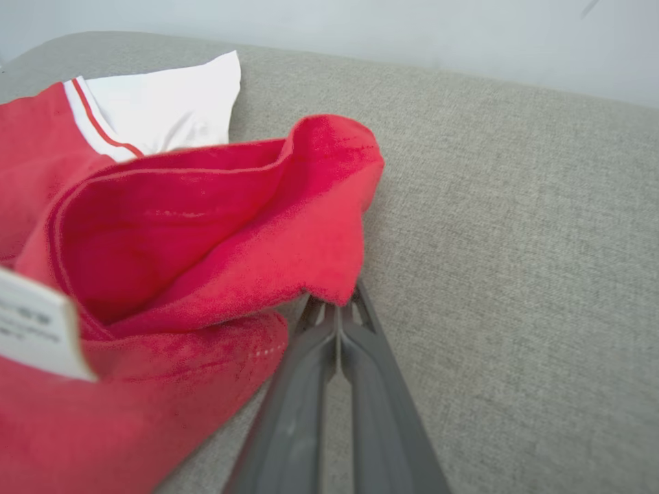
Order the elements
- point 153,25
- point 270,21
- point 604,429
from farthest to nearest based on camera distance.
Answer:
point 153,25 > point 270,21 > point 604,429

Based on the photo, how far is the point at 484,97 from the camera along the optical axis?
0.683ft

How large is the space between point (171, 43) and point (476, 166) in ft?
0.97

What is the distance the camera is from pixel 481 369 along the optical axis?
11.8cm

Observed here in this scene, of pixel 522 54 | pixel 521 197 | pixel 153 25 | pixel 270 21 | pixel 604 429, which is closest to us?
pixel 604 429

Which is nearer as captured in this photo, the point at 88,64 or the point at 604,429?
the point at 604,429

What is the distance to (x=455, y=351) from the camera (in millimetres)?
122

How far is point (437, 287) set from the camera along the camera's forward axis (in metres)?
0.14

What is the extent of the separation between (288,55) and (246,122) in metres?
0.09

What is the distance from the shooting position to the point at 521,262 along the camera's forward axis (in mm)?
138

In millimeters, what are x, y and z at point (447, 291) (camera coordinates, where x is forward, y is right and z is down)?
(135, 48, 18)

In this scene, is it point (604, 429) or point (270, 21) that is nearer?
point (604, 429)

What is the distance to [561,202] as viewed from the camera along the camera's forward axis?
0.15 metres

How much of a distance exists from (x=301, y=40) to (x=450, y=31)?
166 mm

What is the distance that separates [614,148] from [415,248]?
12.7 cm

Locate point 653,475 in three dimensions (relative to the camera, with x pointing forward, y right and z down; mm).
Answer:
(94, 99, 71)

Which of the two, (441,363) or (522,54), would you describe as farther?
(522,54)

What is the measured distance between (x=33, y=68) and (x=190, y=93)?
0.750ft

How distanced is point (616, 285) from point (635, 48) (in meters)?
0.24

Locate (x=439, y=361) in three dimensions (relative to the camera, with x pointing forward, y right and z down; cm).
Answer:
(12.1, 4.0, 4.2)

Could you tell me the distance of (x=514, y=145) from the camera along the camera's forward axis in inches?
7.02

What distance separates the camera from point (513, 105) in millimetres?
200

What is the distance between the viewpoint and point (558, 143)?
175mm
